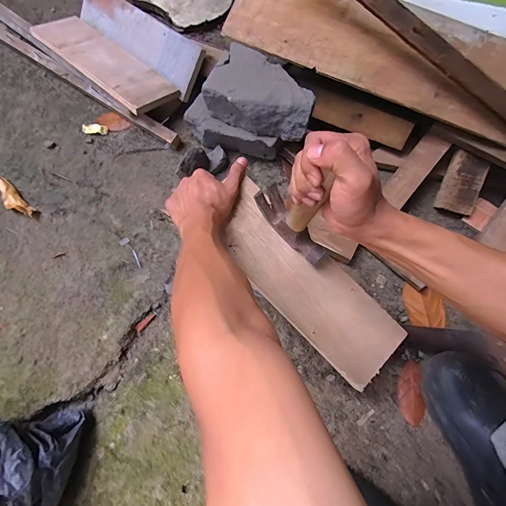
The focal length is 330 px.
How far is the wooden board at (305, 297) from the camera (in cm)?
48.7
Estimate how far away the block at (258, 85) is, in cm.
62.4
